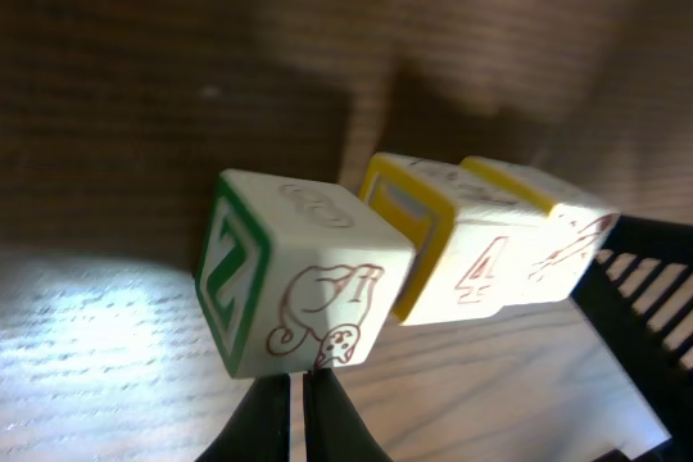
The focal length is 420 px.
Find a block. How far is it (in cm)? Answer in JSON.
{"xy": [307, 262], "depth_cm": 6.8}
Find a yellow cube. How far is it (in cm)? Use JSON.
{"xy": [583, 217], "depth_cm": 9.8}
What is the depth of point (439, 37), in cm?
9.2
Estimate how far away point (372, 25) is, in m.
0.084
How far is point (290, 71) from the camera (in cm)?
8.2
